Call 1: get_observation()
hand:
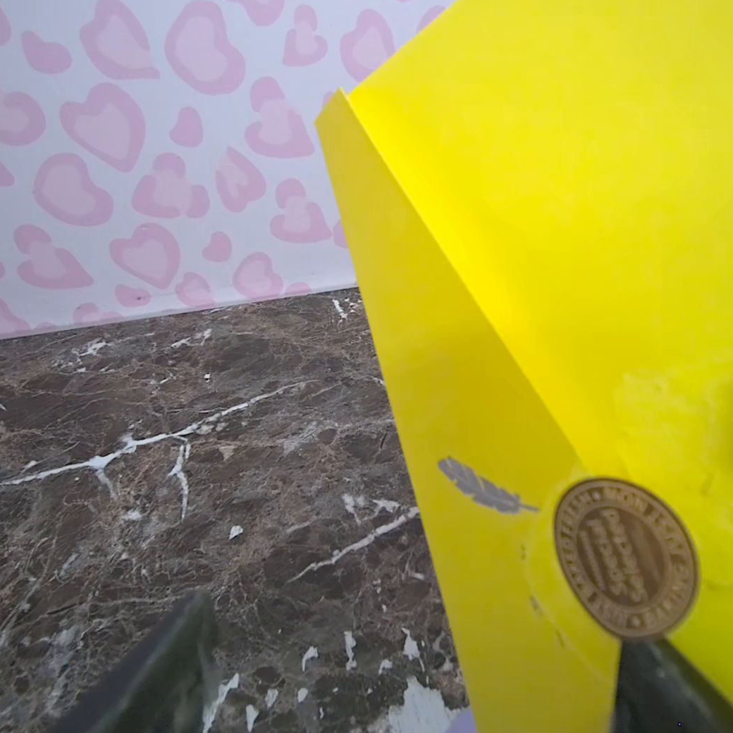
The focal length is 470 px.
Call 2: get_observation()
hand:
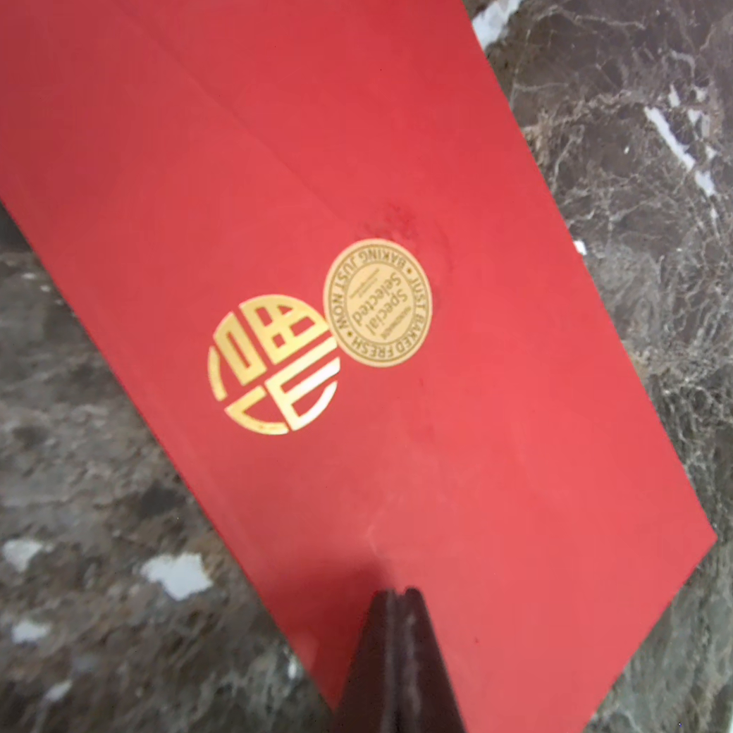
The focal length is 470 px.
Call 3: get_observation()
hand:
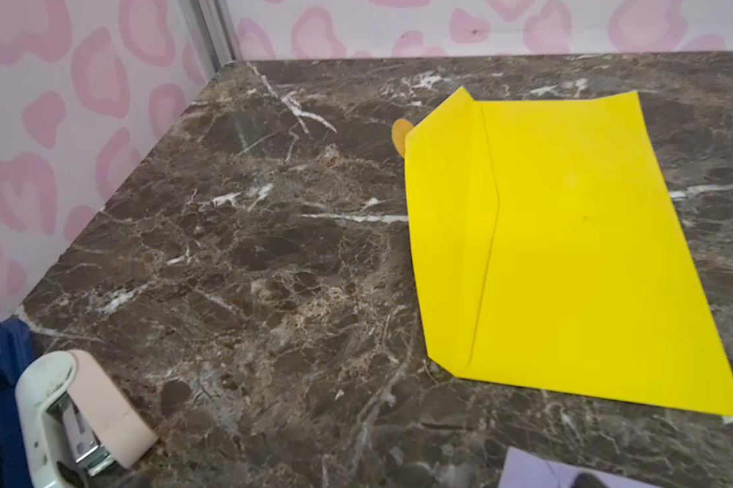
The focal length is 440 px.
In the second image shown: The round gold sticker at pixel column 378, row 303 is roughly 2.4cm across.
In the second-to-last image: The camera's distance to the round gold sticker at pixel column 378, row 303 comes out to 10.3cm.
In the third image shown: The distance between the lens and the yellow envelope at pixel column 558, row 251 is 23.1cm.
